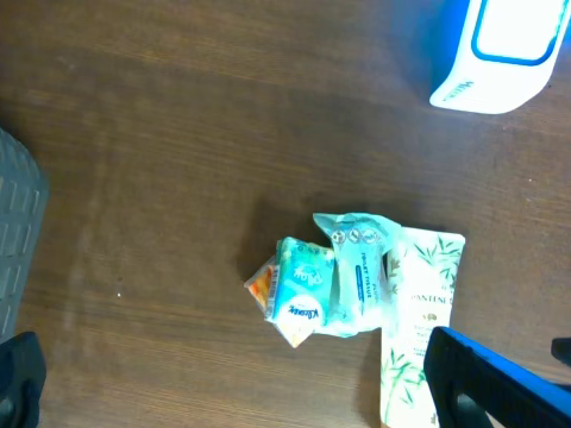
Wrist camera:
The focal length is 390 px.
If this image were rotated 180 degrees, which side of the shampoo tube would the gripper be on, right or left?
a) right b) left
a

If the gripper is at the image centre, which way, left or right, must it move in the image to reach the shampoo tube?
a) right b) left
a

